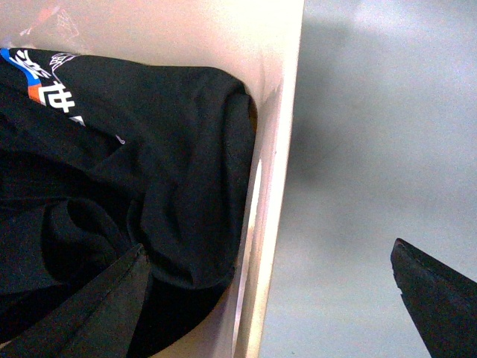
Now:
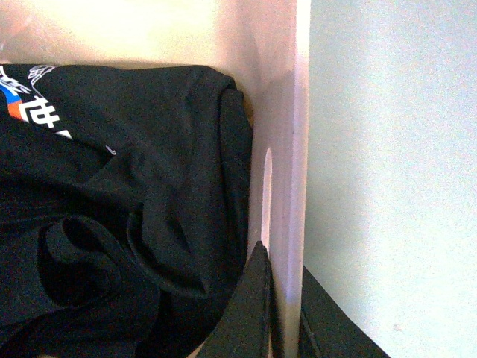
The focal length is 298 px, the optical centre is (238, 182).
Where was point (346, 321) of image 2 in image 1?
on the gripper
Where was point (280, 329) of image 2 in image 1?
on the gripper
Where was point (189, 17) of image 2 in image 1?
out of view
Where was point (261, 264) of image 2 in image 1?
on the gripper
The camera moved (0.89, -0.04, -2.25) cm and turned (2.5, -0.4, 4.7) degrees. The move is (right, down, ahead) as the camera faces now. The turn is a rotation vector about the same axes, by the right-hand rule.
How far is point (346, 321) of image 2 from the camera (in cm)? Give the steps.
Same point in image 1: it moves with the camera, so can't triangulate
Estimated depth ≈ 6.5 cm
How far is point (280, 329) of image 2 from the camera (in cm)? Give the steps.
Same point in image 1: it moves with the camera, so can't triangulate
Estimated depth ≈ 7.6 cm
